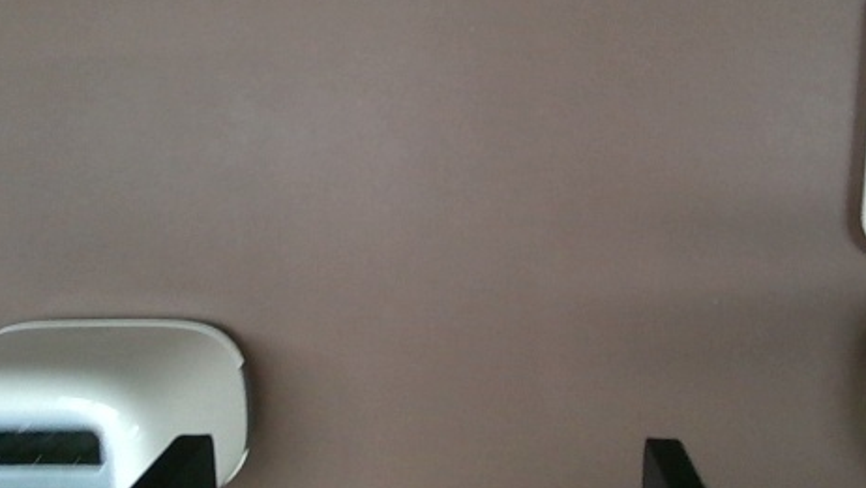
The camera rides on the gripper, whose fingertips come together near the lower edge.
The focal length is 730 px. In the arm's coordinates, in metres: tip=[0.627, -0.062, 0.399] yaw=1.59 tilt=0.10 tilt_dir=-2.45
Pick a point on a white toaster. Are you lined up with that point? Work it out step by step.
White toaster: at (59, 434)
Where the gripper would land: (495, 280)
Offset right in the image: about -0.282 m
Offset up in the image: about -0.084 m
Image right, in the arm's axes = (cos(yaw), sin(yaw)) = (cos(1.59), sin(1.59)) = (-0.019, 1.000)
Image up, in the arm's axes = (-sin(yaw), cos(yaw)) = (-1.000, -0.019)
Move = offset right * image right + offset up * image up = -0.282 * (-0.019, 1.000) + (-0.084) * (-1.000, -0.019) = (0.089, -0.280) m
New position = tip + move = (0.627, -0.062) + (0.089, -0.280) = (0.716, -0.342) m
Distance to move = sqrt(0.089^2 + (-0.280)^2) = 0.294 m
Lined up (within 0.02 m)? 0.294 >= 0.02, so no
